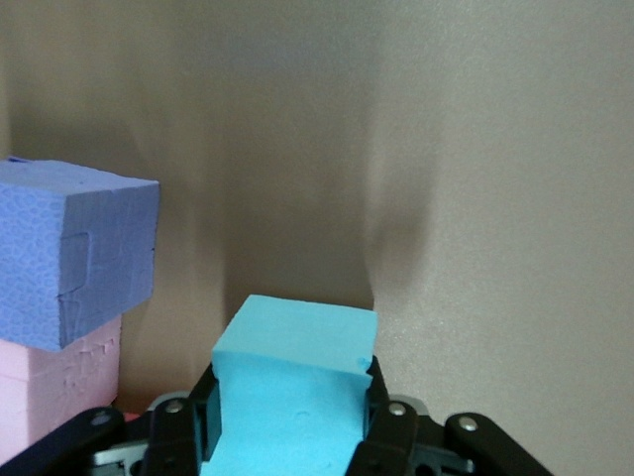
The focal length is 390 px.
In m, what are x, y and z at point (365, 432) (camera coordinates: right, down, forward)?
(0.015, 0.063, 0.127)

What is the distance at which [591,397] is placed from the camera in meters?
0.184

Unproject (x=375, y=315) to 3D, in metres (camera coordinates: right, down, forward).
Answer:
(0.024, 0.031, 0.163)

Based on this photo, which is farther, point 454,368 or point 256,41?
point 454,368

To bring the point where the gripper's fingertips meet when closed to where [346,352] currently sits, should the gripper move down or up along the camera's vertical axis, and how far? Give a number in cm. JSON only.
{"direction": "up", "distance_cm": 2.3}

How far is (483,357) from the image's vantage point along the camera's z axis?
18.5 centimetres

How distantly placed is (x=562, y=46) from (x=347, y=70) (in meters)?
0.087

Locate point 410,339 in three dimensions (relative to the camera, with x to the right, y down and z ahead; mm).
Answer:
(44, 47, 187)

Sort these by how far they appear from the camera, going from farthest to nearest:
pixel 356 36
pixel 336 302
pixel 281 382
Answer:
pixel 336 302 > pixel 356 36 > pixel 281 382

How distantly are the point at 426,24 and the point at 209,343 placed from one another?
180 mm

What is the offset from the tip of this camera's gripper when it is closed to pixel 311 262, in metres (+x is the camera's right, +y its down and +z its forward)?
(0.006, -0.053, 0.019)

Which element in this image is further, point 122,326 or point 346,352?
point 122,326

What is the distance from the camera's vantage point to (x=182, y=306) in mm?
196

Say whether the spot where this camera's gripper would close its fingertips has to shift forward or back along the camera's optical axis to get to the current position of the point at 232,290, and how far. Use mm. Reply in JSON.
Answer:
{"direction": "forward", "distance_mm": 27}

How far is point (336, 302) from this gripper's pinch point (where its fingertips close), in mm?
44

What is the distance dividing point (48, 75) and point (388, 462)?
0.212 metres

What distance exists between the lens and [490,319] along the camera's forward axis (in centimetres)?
18.1

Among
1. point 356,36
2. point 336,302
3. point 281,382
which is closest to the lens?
point 281,382

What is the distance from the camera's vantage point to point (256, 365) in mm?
131

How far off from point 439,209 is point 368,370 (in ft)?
0.254

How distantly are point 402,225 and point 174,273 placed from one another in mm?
114

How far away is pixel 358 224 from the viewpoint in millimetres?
178

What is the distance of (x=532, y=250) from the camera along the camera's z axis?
0.566ft

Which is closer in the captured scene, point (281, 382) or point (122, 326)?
point (281, 382)

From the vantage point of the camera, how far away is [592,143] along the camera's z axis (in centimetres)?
16.1

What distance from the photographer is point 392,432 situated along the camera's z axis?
0.336 ft

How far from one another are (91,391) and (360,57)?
7.87 inches
